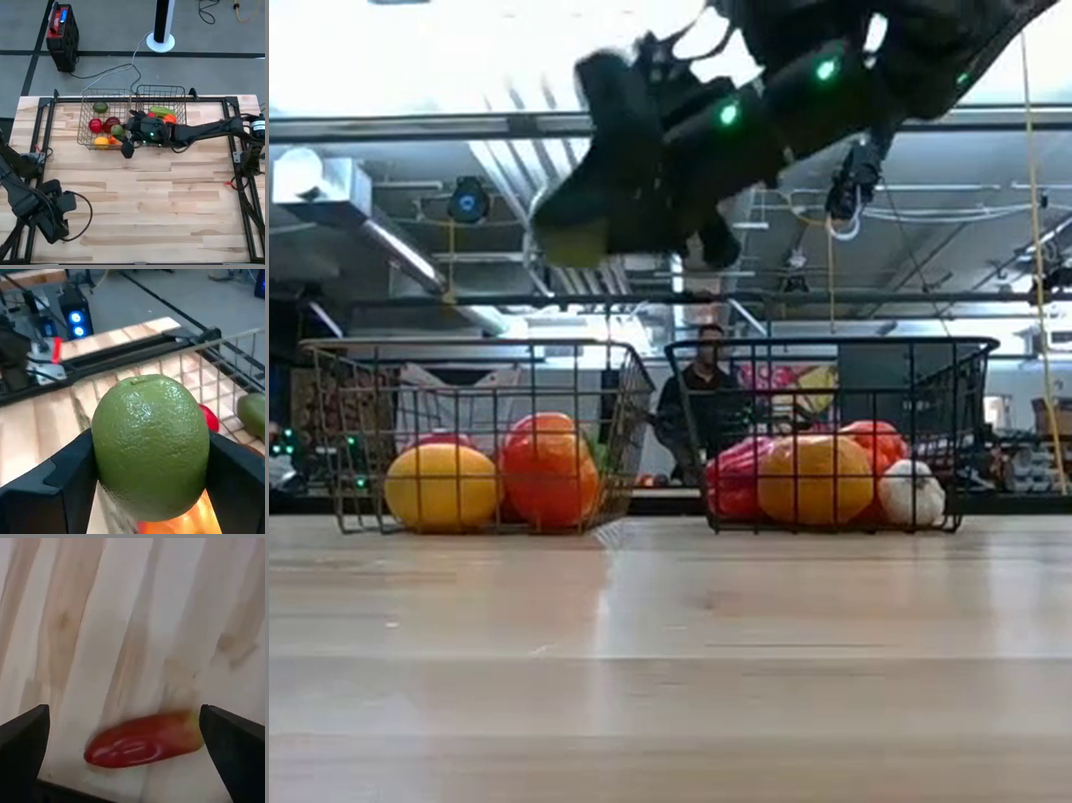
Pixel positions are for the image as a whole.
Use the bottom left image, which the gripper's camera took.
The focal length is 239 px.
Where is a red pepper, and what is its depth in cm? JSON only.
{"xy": [143, 746], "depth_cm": 22.5}
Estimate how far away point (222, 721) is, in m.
0.088
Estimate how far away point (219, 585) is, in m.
0.224
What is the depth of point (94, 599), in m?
0.234
